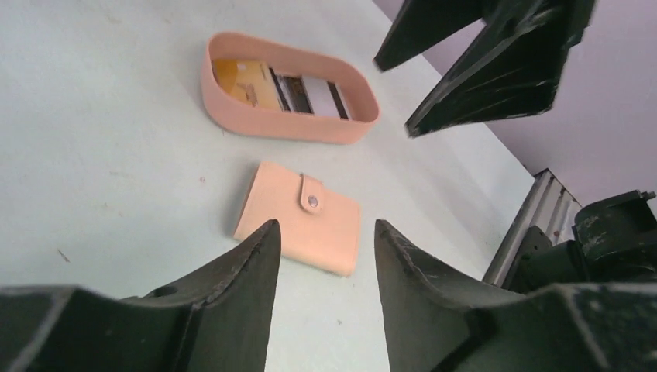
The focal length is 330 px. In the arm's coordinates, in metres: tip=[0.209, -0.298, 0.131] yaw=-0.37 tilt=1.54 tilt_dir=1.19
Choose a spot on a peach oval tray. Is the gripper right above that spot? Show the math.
Peach oval tray: at (247, 120)
Going straight down, the gripper lands at: (242, 307)
Error right in the image ≈ -0.030 m
Error up in the image ≈ 0.148 m
Image right, in the arm's axes = (cos(yaw), sin(yaw)) = (cos(-0.37), sin(-0.37)) = (0.932, -0.362)
Image up, in the arm's axes = (-sin(yaw), cos(yaw)) = (0.362, 0.932)
Move = error right × image right + error up × image up = -0.030 × (0.932, -0.362) + 0.148 × (0.362, 0.932) = (0.026, 0.149) m
Goal = tip + move = (0.209, -0.298) + (0.026, 0.149) = (0.235, -0.149) m
Distance to move = √(0.026² + 0.149²) = 0.151 m
Lined up (within 0.02 m)? 0.151 ≥ 0.02, so no
